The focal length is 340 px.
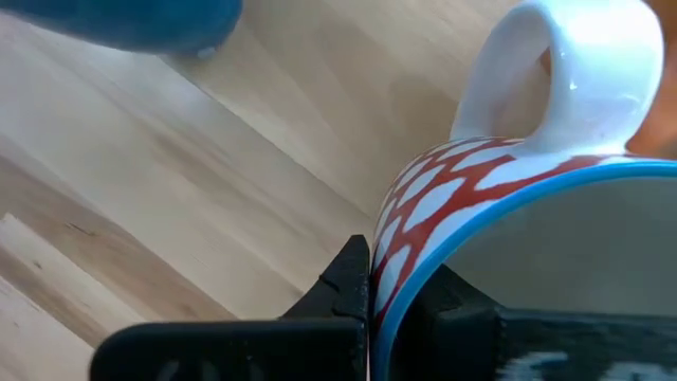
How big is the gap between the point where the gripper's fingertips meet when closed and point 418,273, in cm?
4.2

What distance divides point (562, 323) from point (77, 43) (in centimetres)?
30.0

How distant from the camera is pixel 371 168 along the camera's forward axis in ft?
0.573

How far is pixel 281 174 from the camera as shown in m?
0.224

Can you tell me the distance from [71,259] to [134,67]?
14.3cm

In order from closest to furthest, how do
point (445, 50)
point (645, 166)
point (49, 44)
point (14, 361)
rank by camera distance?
point (645, 166)
point (445, 50)
point (49, 44)
point (14, 361)

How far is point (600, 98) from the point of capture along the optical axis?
74mm

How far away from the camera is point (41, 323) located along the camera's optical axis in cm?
24.8

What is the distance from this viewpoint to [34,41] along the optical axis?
0.229 metres

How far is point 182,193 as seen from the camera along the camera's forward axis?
9.09 inches

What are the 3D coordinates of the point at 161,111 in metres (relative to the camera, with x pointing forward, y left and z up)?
(0.227, 0.122, 0.053)

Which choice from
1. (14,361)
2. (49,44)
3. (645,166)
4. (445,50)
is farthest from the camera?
(14,361)

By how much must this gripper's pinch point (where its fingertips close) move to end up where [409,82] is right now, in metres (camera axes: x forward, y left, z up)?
(0.060, -0.022, 0.072)

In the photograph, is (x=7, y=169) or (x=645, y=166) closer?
(x=645, y=166)

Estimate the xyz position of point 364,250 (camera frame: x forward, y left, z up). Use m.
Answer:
(0.092, -0.005, -0.016)

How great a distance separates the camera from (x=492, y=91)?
115mm

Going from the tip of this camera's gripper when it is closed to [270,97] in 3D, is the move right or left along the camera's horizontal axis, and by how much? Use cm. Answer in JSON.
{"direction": "left", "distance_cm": 4.9}

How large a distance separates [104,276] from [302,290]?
0.467 ft

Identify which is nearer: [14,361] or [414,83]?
[414,83]

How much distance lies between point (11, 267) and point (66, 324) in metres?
0.057

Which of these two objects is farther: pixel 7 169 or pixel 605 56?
pixel 7 169

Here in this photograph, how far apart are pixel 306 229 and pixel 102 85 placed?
168 millimetres

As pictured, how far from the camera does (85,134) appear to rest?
0.763 ft

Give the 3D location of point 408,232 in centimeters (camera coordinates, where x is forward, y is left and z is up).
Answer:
(8.1, -1.5, -1.0)

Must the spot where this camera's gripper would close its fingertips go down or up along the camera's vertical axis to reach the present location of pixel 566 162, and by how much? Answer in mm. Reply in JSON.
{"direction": "up", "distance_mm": 24}

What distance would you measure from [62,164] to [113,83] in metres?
0.068

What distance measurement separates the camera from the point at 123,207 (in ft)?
0.772
